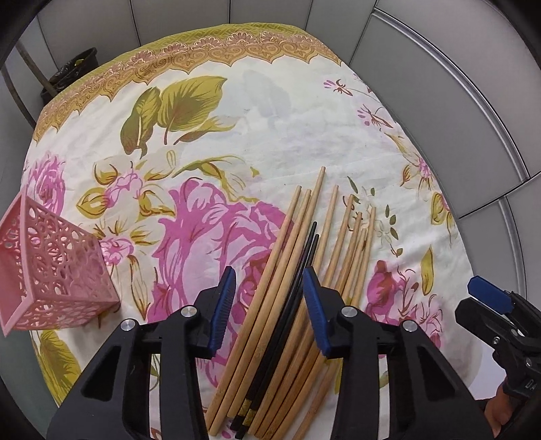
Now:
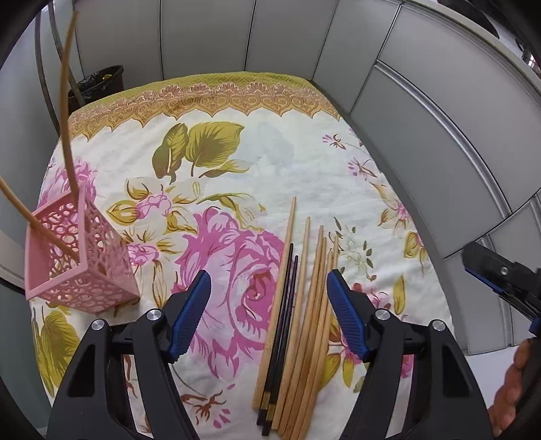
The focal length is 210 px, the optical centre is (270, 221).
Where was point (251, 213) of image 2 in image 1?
[241, 180]
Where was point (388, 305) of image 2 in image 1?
[416, 284]
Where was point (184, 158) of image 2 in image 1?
[156, 125]
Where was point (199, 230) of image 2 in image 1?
[177, 211]
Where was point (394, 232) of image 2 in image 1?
[418, 193]
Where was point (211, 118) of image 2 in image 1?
[187, 75]
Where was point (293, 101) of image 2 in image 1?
[285, 47]
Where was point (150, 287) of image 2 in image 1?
[129, 290]
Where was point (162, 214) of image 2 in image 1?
[134, 197]
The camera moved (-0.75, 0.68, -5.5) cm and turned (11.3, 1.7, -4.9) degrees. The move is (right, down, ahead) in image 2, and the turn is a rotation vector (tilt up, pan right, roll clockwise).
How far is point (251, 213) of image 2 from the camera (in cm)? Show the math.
In image 1: (241, 180)
Lens distortion: small
Corrected for the turn = (241, 180) rotated by (-11.3, -1.7, 4.9) degrees = (237, 219)
Shift in x = 237 - 251 = -14 px
Pixels from centre = 237 - 270 = -33 px
Depth = (focal length * move right - pixels from centre * move ahead) / shift = (210 * (-0.75) - (-33) * (-5.5)) / (-14) = (-157.5 - 181.5) / (-14) = -339 / (-14) = 24.2 cm
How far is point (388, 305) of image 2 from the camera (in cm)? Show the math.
In image 1: (416, 284)
Lens distortion: too large to triangulate
Depth: about 20.9 cm
